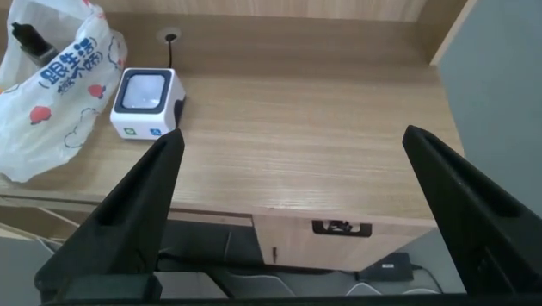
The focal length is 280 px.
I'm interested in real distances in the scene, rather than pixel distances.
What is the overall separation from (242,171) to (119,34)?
0.409 m

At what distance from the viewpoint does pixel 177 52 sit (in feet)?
1.914

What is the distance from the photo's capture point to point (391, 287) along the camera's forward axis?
1.060m

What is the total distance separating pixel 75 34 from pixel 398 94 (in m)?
0.640

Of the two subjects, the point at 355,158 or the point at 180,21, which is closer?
the point at 355,158

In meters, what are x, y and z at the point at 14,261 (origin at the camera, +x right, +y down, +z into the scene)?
(-0.936, 0.396, 1.017)

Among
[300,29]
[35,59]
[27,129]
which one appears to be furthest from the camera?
[300,29]

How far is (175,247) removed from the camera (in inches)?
40.48

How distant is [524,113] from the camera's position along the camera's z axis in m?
1.415

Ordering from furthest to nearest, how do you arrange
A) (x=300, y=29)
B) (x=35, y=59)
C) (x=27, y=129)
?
(x=300, y=29)
(x=35, y=59)
(x=27, y=129)

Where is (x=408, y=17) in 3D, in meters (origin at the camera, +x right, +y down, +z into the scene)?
(0.304, -0.299, 0.616)

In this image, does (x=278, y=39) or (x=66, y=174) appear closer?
(x=66, y=174)

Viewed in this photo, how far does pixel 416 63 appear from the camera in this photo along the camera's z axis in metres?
0.570

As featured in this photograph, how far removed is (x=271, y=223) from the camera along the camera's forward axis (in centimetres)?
52.2

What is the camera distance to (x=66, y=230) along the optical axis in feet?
3.271

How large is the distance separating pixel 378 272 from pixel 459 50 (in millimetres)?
1429

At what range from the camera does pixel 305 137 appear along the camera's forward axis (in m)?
0.475

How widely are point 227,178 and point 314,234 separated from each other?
0.776 ft

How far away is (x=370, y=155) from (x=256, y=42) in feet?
1.106

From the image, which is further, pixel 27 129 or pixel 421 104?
pixel 421 104

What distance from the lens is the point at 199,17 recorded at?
2.113 ft

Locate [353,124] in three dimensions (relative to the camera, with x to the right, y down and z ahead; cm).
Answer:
(14.4, -5.0, 49.0)

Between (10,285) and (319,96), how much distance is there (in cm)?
123.6
